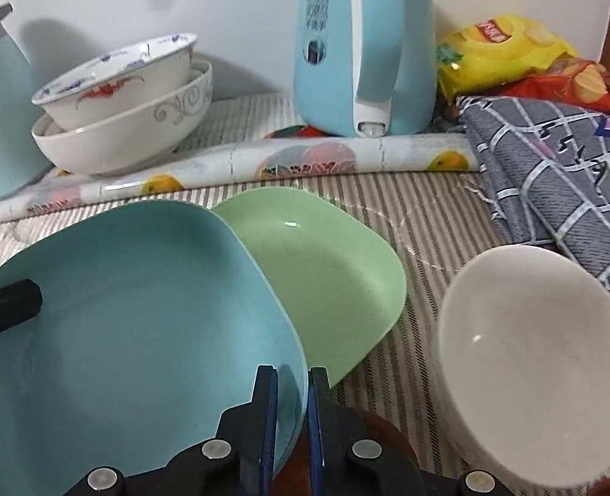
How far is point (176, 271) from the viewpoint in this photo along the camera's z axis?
0.162 m

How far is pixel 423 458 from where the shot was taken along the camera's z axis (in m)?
0.158

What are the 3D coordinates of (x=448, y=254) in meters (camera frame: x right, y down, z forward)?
(0.102, 0.003, 0.248)

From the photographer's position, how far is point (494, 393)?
0.177 m

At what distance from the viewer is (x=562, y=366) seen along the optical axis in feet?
0.580

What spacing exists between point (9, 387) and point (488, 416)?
24.5 cm

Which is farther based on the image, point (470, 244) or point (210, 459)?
point (470, 244)

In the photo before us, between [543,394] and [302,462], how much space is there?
0.149 meters

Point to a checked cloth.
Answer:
[582, 175]

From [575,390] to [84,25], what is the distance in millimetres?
594

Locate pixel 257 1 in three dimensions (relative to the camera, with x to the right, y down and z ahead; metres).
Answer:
(-0.052, -0.291, 0.358)

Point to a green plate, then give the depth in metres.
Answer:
(332, 271), 0.238 metres

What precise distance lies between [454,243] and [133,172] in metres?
0.277

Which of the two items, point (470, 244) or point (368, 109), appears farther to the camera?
point (368, 109)

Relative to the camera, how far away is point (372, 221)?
0.271 meters

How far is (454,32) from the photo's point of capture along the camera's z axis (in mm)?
364

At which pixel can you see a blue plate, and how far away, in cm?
[129,330], 15.0 cm

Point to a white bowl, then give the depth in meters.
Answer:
(540, 362), 0.186 meters

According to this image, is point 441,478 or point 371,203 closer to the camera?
point 441,478

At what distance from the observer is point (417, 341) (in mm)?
204

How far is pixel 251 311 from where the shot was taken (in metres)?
0.139

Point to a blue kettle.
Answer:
(361, 33)
